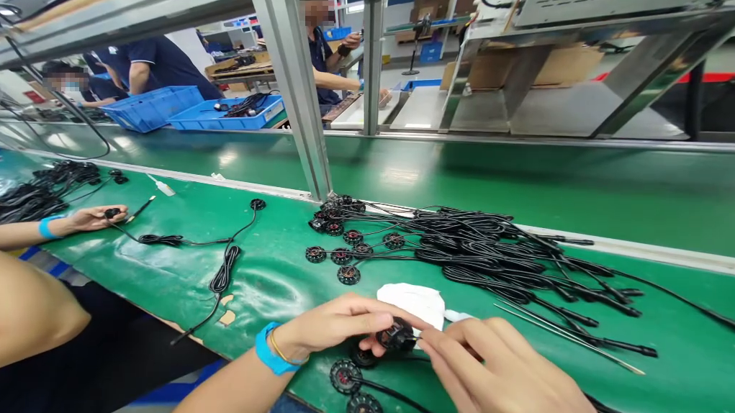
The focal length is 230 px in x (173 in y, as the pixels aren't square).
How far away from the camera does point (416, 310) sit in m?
0.365

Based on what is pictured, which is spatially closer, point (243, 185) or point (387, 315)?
point (387, 315)

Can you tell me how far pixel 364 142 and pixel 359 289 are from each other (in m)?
0.634

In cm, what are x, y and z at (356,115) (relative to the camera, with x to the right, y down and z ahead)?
(-5.6, -60.9, 113.9)

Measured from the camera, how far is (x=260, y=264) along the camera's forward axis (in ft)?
1.352

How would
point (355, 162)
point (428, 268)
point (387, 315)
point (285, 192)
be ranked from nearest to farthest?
point (387, 315) < point (428, 268) < point (285, 192) < point (355, 162)

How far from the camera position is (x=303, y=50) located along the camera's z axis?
266mm

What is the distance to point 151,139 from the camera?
1101 mm

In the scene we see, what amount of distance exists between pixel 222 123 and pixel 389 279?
1.098m

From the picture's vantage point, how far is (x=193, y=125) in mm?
921

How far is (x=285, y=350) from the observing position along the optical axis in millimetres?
251

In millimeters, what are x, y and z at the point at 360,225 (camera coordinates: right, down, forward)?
(-17, 52, 494)

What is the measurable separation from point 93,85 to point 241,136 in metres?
2.039

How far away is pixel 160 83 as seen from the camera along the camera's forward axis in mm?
1172

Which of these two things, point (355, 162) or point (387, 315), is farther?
point (355, 162)

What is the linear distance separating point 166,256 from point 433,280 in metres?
0.534

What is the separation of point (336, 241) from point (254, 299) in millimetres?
199

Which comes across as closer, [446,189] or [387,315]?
[387,315]

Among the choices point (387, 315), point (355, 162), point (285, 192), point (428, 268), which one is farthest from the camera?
point (355, 162)

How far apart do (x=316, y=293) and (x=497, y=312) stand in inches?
10.26

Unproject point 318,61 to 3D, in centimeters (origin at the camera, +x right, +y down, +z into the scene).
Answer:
(-24.2, -98.3, 108.2)

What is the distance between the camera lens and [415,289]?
0.380 m

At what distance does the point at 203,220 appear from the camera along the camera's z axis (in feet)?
1.615
